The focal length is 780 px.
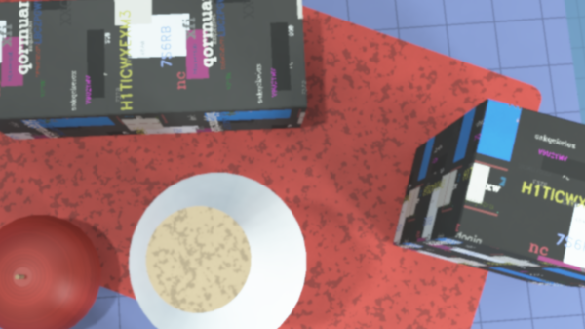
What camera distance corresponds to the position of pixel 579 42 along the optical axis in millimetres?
1418

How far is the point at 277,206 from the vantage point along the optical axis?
0.328m

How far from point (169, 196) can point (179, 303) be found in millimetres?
112

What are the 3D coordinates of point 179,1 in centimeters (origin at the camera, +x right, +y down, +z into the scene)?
(-6.8, -9.8, 46.3)

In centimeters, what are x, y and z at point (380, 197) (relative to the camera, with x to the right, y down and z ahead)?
(5.9, 2.2, 52.8)

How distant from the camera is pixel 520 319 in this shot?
523 millimetres

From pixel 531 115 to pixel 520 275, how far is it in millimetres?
150

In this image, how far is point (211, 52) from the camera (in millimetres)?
460

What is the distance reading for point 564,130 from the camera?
1.216ft

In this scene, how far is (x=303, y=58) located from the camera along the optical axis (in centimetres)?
46.2

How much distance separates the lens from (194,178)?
33.4 centimetres

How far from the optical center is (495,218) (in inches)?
14.32

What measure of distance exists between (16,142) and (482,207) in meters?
0.319

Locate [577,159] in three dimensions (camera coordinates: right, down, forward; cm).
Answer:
(13.3, -0.2, 36.9)

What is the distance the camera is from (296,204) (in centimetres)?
52.4

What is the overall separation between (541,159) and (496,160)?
0.069 feet
